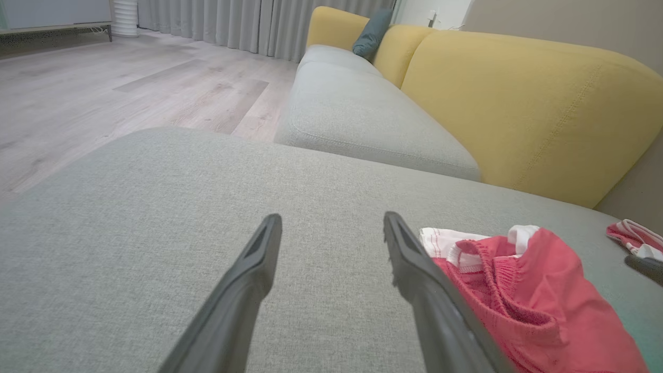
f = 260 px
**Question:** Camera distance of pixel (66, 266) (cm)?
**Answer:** 18.3

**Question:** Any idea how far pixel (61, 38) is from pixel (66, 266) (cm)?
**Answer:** 306.7

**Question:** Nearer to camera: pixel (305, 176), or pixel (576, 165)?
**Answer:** pixel (305, 176)

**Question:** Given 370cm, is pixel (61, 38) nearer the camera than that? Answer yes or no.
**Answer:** Yes

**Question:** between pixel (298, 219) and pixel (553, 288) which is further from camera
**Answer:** pixel (298, 219)

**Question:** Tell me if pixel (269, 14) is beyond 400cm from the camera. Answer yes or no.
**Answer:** No

